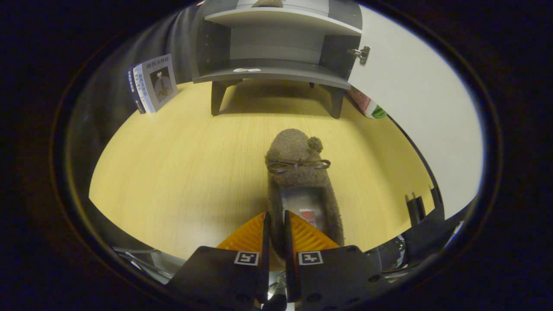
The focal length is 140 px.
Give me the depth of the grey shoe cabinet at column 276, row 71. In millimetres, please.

236 millimetres.

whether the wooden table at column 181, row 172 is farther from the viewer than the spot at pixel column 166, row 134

No.

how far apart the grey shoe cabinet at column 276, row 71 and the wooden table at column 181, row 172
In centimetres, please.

29.2 centimetres.

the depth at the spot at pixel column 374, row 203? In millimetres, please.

202 millimetres.

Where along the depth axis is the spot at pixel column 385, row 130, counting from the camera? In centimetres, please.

36.5 centimetres.

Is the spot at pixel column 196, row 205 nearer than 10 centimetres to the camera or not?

No.

